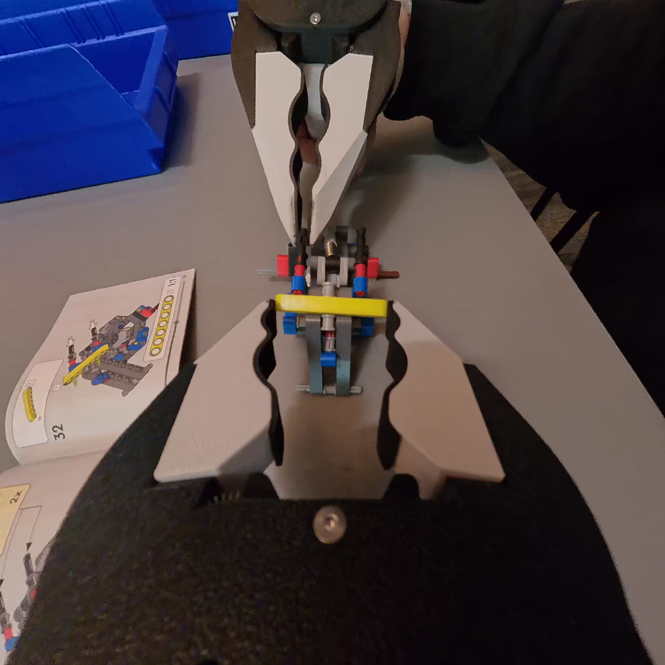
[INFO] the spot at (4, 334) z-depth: 9 inches
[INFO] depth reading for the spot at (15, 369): 8 inches
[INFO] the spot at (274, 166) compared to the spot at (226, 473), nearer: The spot at (226, 473)
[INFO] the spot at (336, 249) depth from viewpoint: 7 inches
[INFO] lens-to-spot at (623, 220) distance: 8 inches
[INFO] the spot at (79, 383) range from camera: 7 inches
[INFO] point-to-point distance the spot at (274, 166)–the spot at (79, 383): 7 inches
